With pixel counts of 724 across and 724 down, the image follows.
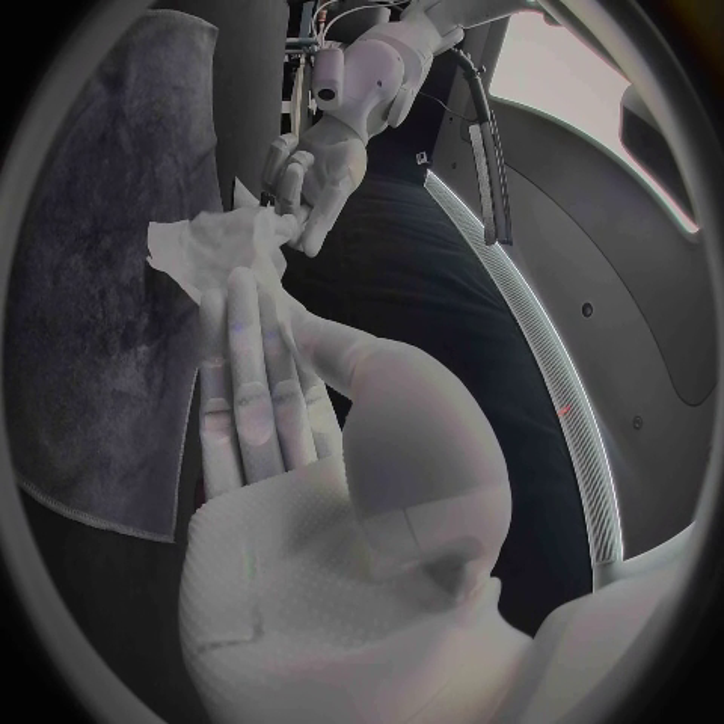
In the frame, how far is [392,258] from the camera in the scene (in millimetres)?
1343

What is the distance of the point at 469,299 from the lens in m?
1.307

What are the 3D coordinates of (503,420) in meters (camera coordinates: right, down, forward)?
(0.800, 0.255, 0.925)

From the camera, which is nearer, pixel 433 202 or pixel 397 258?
pixel 397 258

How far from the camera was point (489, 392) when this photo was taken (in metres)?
0.992

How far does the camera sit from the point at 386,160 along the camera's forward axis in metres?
2.035

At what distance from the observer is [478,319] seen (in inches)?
48.59

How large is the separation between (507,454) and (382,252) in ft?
4.197

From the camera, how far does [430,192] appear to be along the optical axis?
214.4cm

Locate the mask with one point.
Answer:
(204, 243)

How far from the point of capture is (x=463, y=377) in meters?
1.010

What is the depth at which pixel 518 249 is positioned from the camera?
3.906ft

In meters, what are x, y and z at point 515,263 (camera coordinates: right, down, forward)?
(1.238, -0.621, 1.232)

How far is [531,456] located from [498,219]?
3.273 ft

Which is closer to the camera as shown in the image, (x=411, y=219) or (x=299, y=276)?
(x=299, y=276)

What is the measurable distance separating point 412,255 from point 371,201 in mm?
724

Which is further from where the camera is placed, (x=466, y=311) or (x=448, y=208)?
(x=448, y=208)

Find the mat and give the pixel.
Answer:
(91, 302)

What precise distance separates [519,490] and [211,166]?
1373 mm
